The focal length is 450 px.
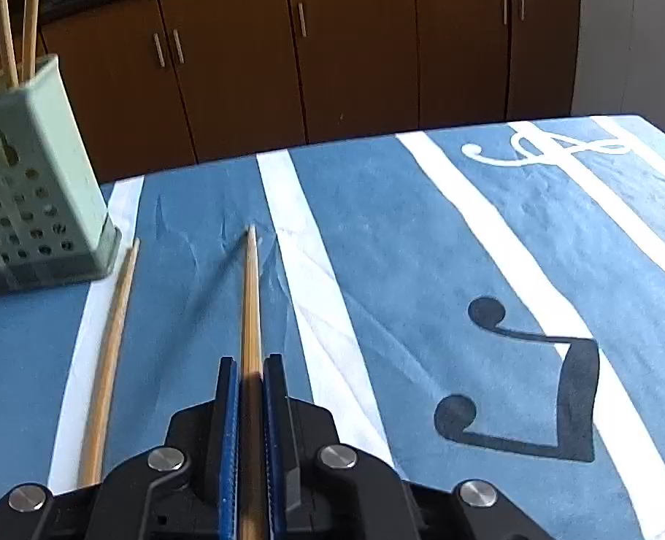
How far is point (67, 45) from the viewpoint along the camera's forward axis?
1.048 meters

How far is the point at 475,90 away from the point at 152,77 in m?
1.117

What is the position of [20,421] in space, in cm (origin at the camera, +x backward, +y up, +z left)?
(-19.0, -8.4, 16.3)

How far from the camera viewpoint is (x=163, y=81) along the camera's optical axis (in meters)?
1.220

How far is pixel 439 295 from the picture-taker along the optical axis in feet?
0.837

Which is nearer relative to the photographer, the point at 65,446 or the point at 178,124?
the point at 65,446

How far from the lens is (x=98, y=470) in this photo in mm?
172

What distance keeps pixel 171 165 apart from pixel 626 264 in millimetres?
1412

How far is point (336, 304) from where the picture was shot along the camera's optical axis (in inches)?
9.98

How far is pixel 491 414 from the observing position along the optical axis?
7.70 inches

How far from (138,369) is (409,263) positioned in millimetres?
170

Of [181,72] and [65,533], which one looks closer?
[65,533]

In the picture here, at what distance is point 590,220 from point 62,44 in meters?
1.379

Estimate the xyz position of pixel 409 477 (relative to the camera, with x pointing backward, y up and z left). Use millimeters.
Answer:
(-176, -87, -35)

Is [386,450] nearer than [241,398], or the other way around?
[241,398]

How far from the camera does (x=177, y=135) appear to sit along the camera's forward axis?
1.354 m

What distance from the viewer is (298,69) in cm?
131.7
